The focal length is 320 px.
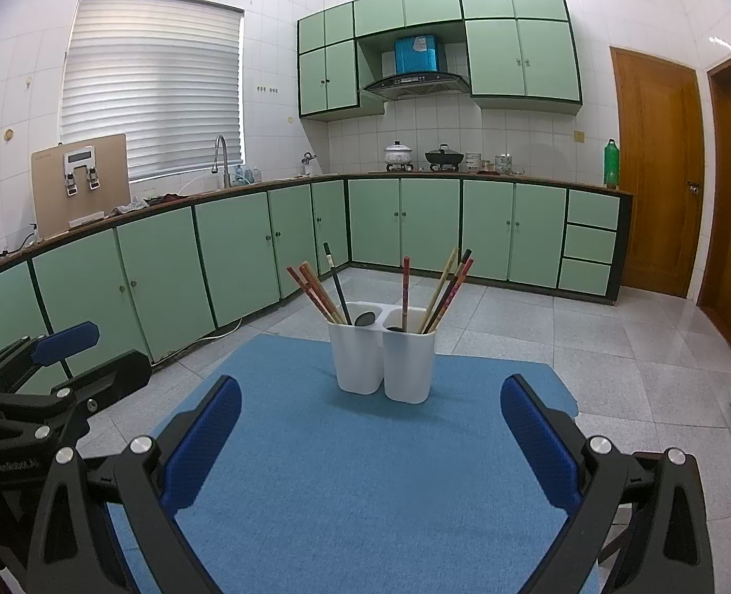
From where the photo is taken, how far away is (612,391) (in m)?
1.00

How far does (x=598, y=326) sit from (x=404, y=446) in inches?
67.87

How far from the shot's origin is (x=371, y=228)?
243.5 cm

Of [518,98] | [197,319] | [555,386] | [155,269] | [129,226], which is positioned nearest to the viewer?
[555,386]

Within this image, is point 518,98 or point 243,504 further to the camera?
point 518,98

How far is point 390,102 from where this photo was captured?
242.8 cm

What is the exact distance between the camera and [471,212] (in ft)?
6.54

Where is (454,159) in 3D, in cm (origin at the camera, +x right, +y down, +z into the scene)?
(65.7, -101.5, 213.4)

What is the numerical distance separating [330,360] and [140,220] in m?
1.18

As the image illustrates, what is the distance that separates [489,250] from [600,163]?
1.19m

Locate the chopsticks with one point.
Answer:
(441,292)

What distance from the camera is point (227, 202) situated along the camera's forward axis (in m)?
1.50

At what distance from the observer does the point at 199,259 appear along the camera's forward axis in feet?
4.70

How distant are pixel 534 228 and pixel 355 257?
1.43 m

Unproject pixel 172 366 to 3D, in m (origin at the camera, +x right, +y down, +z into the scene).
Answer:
(-0.964, 0.349, 1.348)

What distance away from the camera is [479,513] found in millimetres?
261

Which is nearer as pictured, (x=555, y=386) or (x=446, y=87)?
(x=555, y=386)

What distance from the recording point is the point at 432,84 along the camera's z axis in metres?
1.91
